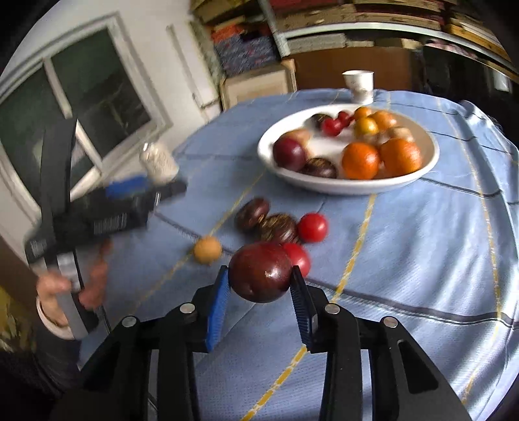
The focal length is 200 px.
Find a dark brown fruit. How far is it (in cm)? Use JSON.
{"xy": [260, 268], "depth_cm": 11.1}
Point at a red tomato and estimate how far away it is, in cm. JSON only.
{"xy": [312, 227], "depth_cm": 17.0}
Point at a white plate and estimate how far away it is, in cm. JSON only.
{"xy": [321, 145], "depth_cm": 28.5}
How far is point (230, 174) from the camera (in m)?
0.32
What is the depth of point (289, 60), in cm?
100.9
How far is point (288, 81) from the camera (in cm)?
110.3
